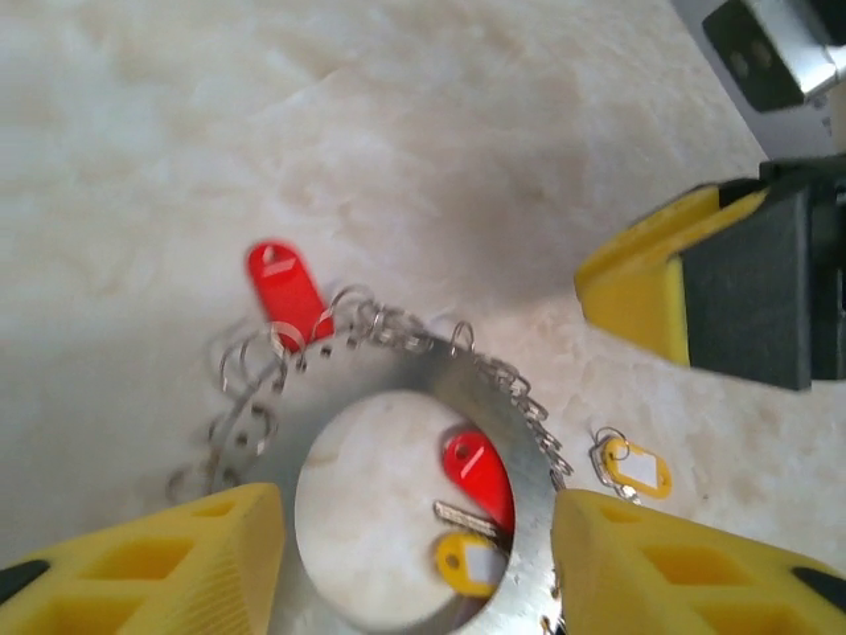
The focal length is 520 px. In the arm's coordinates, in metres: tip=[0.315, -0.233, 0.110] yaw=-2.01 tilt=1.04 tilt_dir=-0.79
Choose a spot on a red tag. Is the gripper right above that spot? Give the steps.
Red tag: pixel (479, 474)
Where the gripper would land: (267, 549)
Gap right in the picture ≈ 0.079 m
Gap up in the picture ≈ 0.031 m
Picture right, in the arm's axes = (cos(yaw), sin(yaw)) = (cos(-2.01), sin(-2.01)) = (-0.425, -0.905)
Picture up, in the arm's axes = (-sin(yaw), cos(yaw)) = (0.905, -0.425)
Move = gap right × picture right + gap up × picture up = 0.079 × (-0.425, -0.905) + 0.031 × (0.905, -0.425) = (-0.006, -0.085) m
Target = tip + move = (0.315, -0.233) + (-0.006, -0.085) = (0.309, -0.318) m
Distance to move = √((-0.006)² + (-0.085)²) = 0.085 m
Lined up (within 0.02 m)? 0.085 ≥ 0.02, so no
